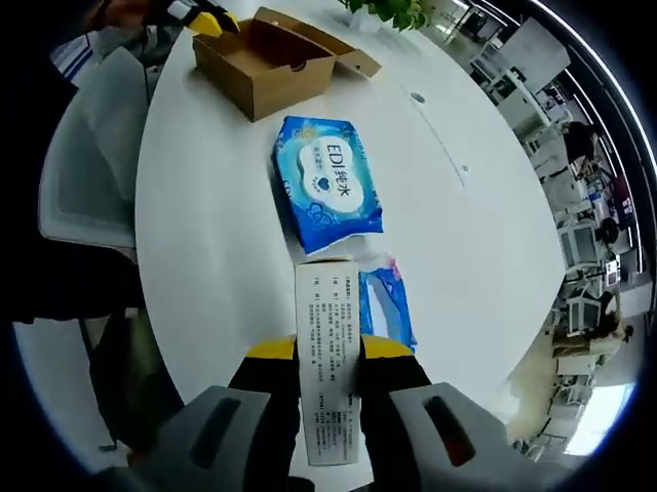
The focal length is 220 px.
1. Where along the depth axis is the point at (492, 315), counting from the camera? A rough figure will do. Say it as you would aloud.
thirty-one centimetres
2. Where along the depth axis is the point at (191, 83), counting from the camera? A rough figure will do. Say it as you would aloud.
twenty-nine centimetres
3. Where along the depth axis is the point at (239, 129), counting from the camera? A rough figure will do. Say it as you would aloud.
twenty-eight centimetres
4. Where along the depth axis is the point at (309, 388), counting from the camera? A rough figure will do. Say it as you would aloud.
eight centimetres
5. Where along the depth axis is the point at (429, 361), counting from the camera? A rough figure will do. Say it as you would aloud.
twenty-six centimetres
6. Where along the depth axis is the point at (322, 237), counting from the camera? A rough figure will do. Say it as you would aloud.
twenty-three centimetres
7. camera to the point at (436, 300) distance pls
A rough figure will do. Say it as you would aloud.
twenty-nine centimetres
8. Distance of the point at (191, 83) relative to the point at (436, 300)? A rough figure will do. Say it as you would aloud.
sixty-two centimetres
